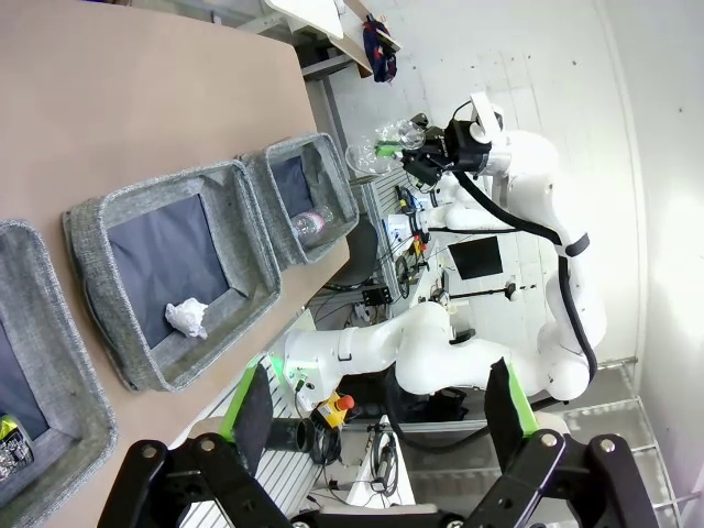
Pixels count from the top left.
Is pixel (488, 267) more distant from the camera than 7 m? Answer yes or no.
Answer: no
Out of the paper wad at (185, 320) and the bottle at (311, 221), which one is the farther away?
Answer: the bottle
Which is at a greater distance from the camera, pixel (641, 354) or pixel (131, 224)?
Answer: pixel (641, 354)
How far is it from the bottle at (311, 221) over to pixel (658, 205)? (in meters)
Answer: ~3.06 m
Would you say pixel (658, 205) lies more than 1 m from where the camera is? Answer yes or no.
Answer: yes
